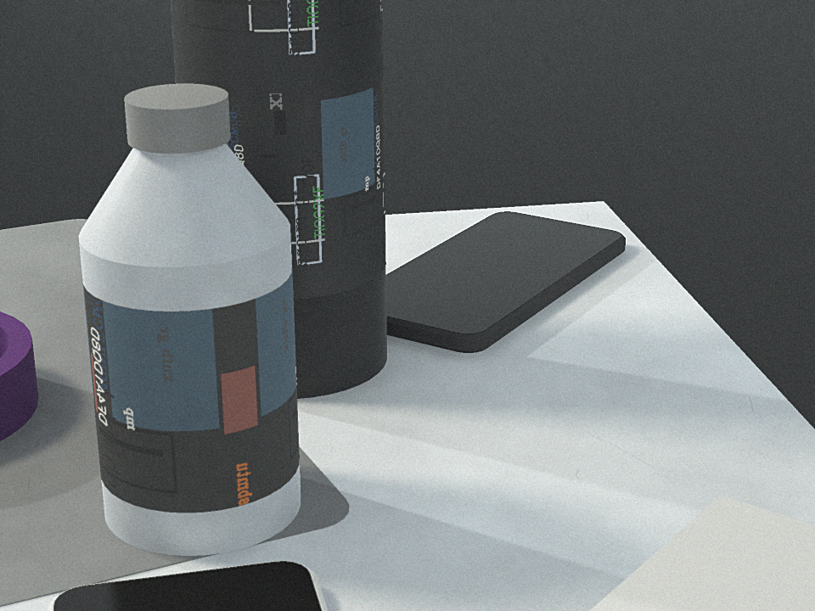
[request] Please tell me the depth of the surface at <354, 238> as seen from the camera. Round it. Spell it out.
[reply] twenty-two inches
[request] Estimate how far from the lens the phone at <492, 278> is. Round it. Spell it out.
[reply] twenty-six inches
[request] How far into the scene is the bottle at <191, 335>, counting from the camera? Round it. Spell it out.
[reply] seventeen inches
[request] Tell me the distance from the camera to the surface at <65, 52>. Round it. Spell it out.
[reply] one hundred sixty-one inches
